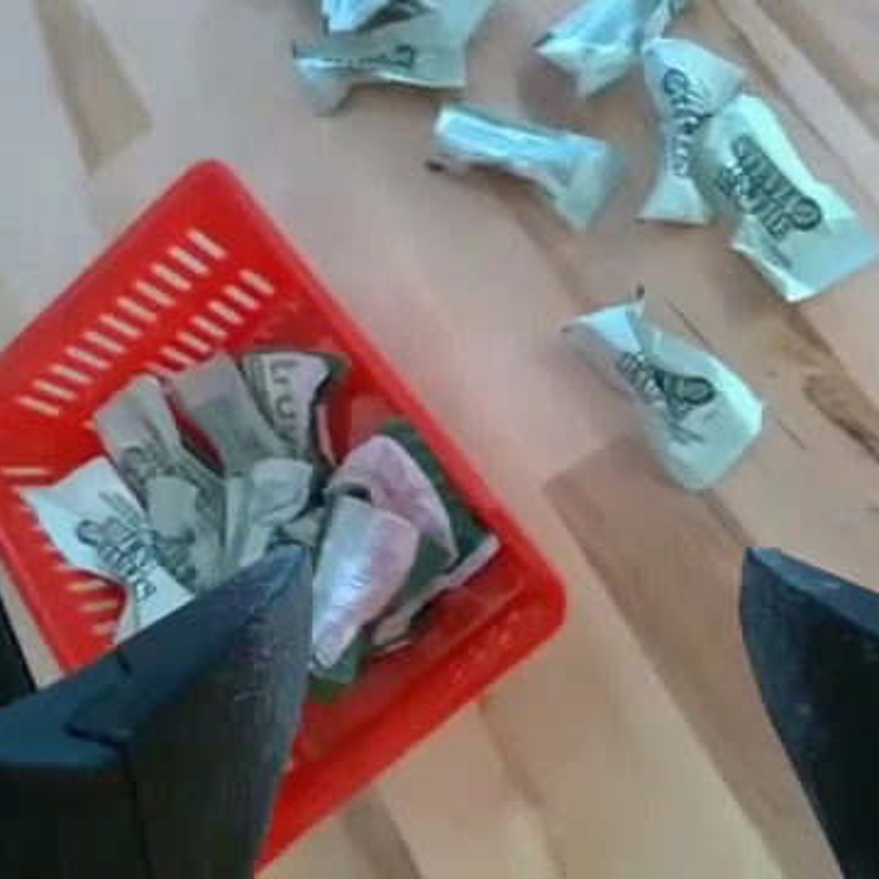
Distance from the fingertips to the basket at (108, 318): seventeen centimetres.
